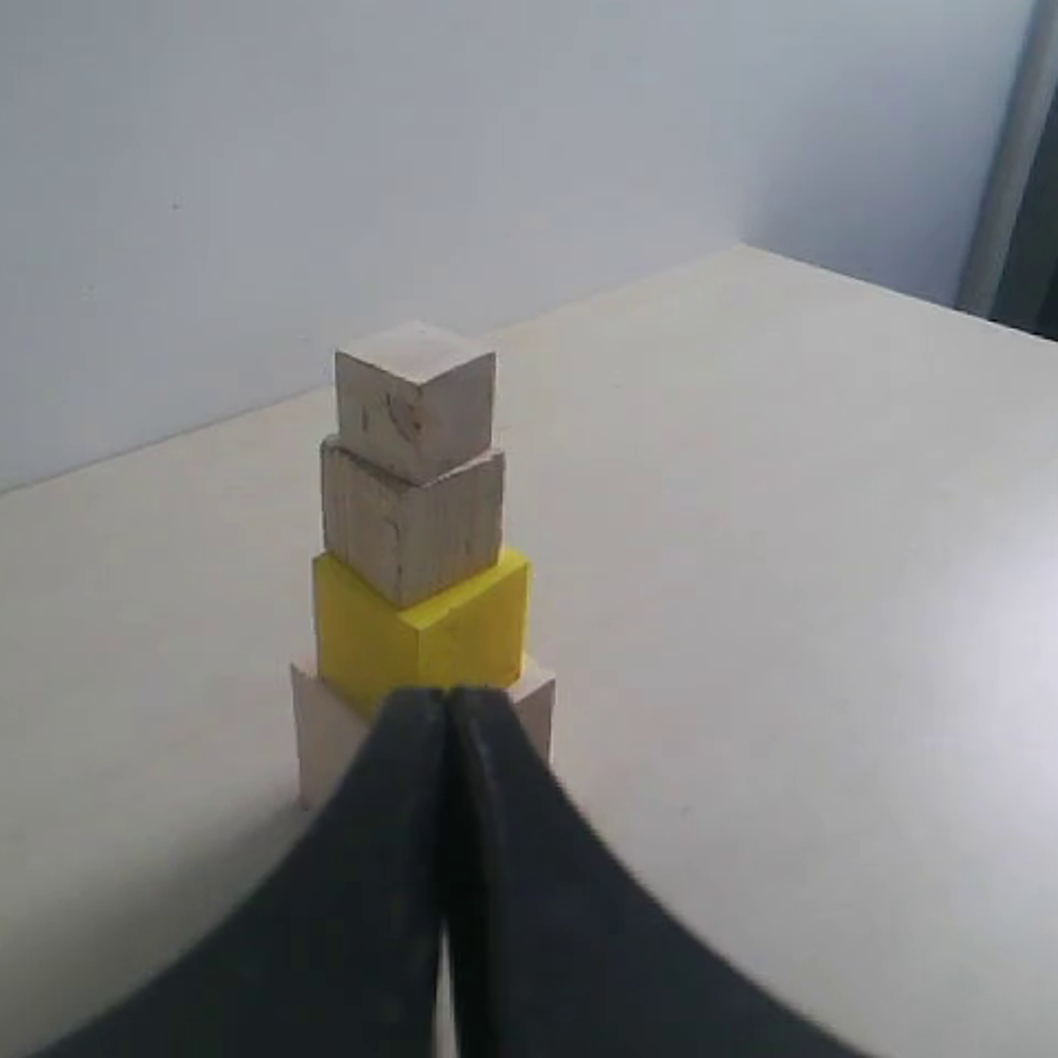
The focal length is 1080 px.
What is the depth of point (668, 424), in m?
0.805
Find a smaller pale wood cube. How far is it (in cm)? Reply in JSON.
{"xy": [413, 384], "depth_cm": 34.9}
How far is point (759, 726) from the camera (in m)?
0.537
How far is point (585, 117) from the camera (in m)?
0.915
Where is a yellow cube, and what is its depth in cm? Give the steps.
Pixel: (461, 638)
Opposite edges: (317, 636), (524, 631)
Apparent size = √((524 − 317)² + (636 − 631)²) = 207 px
Actual size ≈ 8.2 cm
Depth = focal length × actual size / apparent size = 1080 × 8.2 / 207 = 42.8 cm
